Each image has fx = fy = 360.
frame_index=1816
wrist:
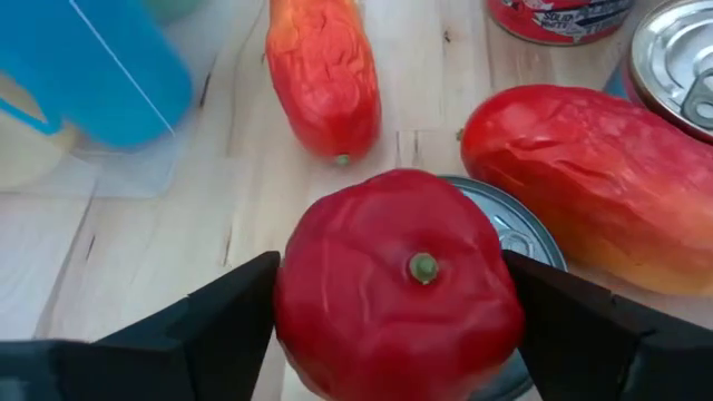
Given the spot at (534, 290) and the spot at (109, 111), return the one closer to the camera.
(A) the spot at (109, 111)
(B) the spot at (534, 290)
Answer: (B) the spot at (534, 290)
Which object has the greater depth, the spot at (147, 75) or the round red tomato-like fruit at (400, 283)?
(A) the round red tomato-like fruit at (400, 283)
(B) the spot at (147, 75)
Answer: (B) the spot at (147, 75)
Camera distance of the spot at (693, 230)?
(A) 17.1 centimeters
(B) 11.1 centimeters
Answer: (B) 11.1 centimeters
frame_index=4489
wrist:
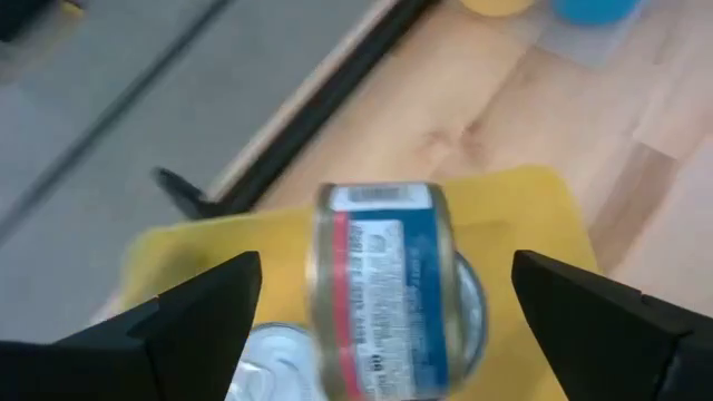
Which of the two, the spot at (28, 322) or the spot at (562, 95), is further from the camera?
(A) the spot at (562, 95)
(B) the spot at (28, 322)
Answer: (B) the spot at (28, 322)
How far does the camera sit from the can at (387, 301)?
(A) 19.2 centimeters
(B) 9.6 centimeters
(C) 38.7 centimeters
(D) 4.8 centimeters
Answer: (B) 9.6 centimeters
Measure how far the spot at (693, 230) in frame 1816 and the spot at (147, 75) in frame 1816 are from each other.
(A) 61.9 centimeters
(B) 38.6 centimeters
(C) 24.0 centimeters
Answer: (C) 24.0 centimeters
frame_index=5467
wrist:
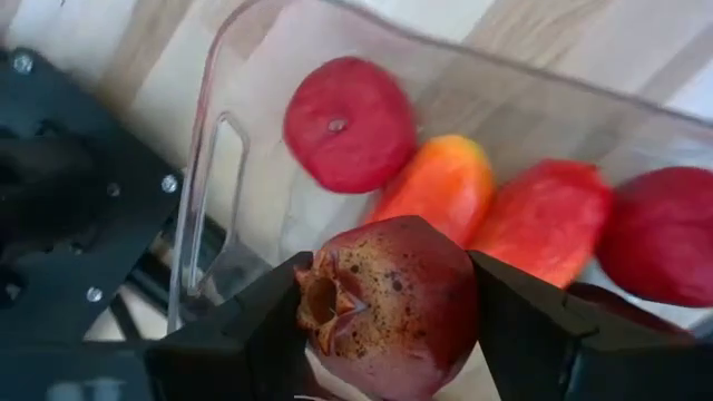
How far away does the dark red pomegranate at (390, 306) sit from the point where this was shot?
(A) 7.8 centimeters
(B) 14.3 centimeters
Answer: (A) 7.8 centimeters
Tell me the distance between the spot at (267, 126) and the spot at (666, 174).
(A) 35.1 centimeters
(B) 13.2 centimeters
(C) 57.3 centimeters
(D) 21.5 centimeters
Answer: (D) 21.5 centimeters
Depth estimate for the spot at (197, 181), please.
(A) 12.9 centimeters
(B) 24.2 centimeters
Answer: (B) 24.2 centimeters
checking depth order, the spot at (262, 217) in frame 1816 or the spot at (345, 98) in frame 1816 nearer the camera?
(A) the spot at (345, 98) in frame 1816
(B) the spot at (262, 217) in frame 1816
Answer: (A) the spot at (345, 98) in frame 1816
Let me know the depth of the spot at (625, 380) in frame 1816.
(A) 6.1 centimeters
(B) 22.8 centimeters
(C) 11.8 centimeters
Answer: (A) 6.1 centimeters
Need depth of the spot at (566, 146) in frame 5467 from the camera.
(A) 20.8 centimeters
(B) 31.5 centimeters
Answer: (A) 20.8 centimeters
